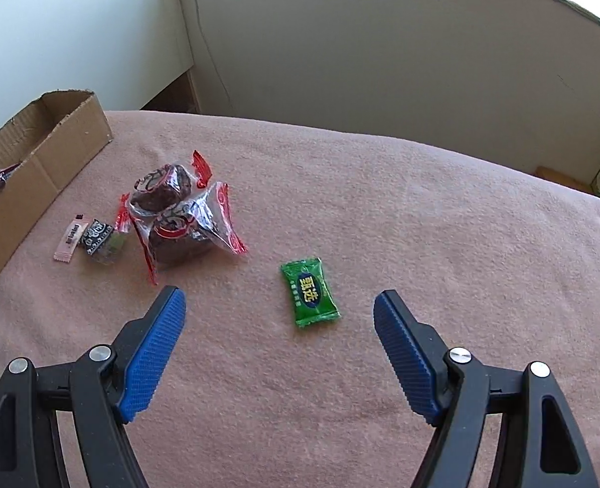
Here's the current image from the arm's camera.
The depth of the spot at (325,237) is 0.209 metres.
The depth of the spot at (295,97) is 0.669 metres.
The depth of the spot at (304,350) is 0.166 metres.
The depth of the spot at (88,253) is 0.186 metres.
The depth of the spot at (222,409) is 0.146 metres.
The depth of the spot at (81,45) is 0.358 metres.
